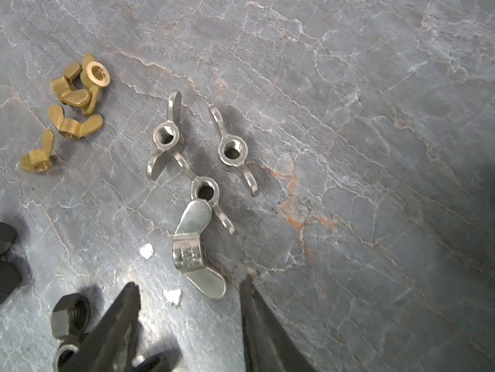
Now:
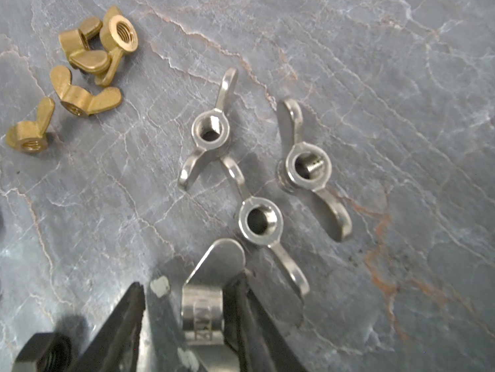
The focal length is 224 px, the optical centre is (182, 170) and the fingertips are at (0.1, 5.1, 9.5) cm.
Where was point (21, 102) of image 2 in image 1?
[28, 135]
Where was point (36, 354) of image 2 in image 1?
[66, 305]
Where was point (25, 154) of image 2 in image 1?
[36, 174]
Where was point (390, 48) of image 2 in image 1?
[290, 56]
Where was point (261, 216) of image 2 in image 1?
[211, 190]
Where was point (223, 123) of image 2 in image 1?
[174, 130]
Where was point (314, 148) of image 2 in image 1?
[236, 137]
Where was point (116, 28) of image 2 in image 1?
[91, 72]
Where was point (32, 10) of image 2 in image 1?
[26, 63]
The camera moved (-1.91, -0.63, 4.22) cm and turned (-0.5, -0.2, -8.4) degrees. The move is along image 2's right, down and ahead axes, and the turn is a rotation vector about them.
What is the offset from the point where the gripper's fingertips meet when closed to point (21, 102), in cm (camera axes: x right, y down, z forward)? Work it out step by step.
Same point in image 1: (28, 135)
Lens distortion: small, but non-square pixels can throw off triangulation
Depth ≈ 14.0 cm
Right of the camera ≈ -10.1 cm
Down from the camera ≈ -4.0 cm
Offset = (right, down, depth) - fingertips = (-10.1, -4.0, 14.0) - (0.1, 5.1, 9.5) = (-10.2, -9.1, 4.5) cm
Between the fingers? no
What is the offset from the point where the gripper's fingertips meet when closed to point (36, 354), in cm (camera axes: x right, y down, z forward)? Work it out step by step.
Same point in image 1: (66, 305)
Lens distortion: small
Without the rotation = (66, 305) rotated by (0.5, 0.2, 8.4) degrees = (49, 284)
Parallax in y = 284 - 354 = -70 px
Pixels from centre = 284 - 170 = 114 px
Depth = (focal length · move down - pixels from centre · move ahead) / parallax = (224 · (-0.63) - 114 · 4.22) / (-70) = (-141.12 - 481.08) / (-70) = -622.2 / (-70) = 8.9 cm
Right of the camera ≈ -5.8 cm
Down from the camera ≈ 6.8 cm
Offset = (right, down, depth) - fingertips = (-5.8, 6.8, 8.9) - (0.1, 5.1, 9.5) = (-5.9, 1.7, -0.6) cm
Between the fingers? no
